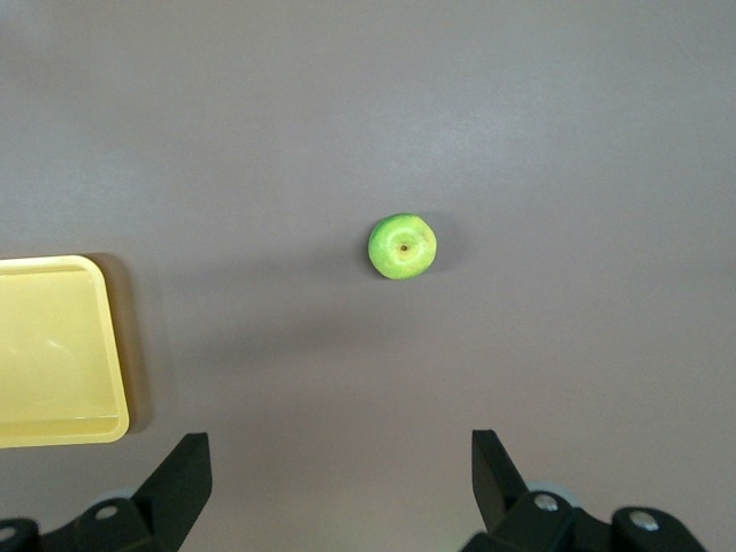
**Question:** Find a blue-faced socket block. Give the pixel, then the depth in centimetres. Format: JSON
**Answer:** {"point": null, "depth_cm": null}

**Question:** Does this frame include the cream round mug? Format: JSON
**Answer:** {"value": false}

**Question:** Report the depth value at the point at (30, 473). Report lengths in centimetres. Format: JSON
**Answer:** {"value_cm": 66.8}

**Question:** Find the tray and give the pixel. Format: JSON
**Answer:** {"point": [58, 351]}

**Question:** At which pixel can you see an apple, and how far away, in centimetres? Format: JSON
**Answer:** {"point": [403, 247], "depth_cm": 52.0}

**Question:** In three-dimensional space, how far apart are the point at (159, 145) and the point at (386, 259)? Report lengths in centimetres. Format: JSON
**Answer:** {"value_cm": 32.7}

